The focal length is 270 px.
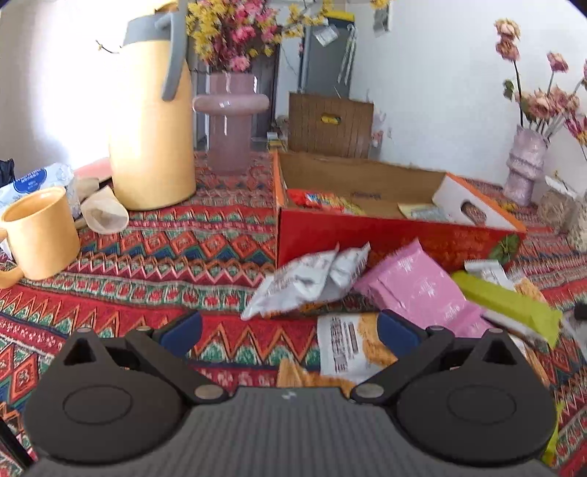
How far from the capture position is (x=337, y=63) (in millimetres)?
2543

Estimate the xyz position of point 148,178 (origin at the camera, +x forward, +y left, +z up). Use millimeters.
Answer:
(338, 198, 92)

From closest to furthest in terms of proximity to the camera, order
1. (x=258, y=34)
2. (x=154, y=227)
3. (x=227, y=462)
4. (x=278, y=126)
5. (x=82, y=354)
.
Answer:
(x=227, y=462)
(x=82, y=354)
(x=154, y=227)
(x=258, y=34)
(x=278, y=126)

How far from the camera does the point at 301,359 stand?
18.5 cm

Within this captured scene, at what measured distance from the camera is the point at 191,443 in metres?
0.040

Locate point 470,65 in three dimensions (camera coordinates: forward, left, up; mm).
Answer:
(887, -861, 856)

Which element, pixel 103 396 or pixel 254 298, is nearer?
pixel 103 396

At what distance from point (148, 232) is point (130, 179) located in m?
0.093

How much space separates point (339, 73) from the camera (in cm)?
261.7

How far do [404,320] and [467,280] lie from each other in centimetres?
17.7

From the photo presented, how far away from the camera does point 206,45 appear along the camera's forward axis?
0.380 m

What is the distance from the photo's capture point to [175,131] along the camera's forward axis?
1.092ft

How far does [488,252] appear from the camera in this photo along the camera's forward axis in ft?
0.877

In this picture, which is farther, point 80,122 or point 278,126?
point 278,126

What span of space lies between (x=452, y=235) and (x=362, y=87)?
2.676 meters

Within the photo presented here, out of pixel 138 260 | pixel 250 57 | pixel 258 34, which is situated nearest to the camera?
pixel 138 260

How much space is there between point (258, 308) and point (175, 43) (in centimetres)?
31.0

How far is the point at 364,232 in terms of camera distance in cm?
23.9

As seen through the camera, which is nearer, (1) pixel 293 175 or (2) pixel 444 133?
(1) pixel 293 175

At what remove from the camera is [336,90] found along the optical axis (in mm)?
2722

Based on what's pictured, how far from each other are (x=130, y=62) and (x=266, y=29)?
24.1 cm

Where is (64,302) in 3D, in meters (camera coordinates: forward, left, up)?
(0.192, 0.216, -0.055)

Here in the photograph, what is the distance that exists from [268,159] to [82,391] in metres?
0.629
